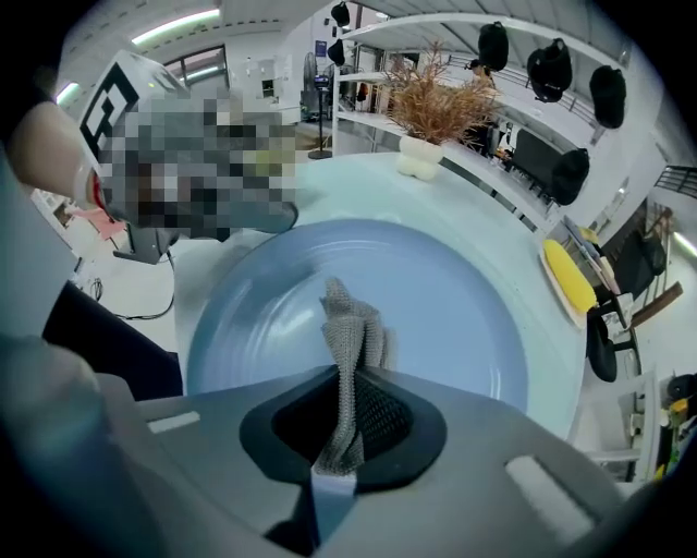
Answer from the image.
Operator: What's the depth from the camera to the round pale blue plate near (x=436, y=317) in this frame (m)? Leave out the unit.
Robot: 0.139
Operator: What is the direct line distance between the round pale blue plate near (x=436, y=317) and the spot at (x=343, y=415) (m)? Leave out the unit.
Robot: 0.112
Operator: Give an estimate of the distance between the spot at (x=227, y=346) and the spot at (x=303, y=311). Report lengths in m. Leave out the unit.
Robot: 0.067
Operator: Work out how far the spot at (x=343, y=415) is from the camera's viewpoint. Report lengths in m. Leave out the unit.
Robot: 0.088
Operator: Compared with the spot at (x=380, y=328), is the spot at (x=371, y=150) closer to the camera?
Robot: no
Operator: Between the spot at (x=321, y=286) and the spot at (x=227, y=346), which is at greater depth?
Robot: spot at (x=321, y=286)
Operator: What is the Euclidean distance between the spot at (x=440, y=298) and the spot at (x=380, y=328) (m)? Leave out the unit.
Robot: 0.074
